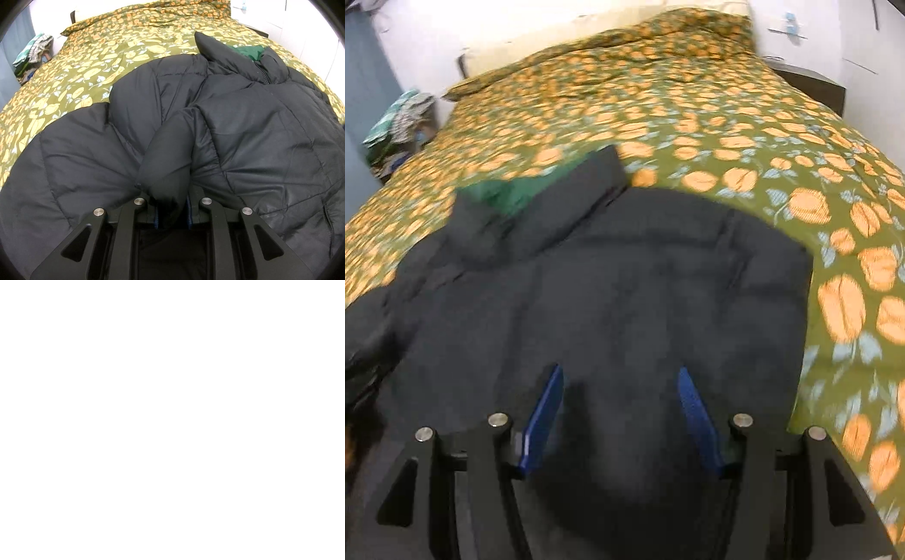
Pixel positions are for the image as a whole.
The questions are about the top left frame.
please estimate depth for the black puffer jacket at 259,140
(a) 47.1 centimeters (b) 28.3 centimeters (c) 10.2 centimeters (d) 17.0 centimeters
c
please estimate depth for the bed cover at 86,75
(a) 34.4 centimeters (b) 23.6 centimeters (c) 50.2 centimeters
b
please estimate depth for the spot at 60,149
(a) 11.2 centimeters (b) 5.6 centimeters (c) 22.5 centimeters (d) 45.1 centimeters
a
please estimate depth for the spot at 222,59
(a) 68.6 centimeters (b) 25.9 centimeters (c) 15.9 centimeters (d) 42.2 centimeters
c
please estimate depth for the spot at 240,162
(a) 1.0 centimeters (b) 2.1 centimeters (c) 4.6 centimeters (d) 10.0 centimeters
d
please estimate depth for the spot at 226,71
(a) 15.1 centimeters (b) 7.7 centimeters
a
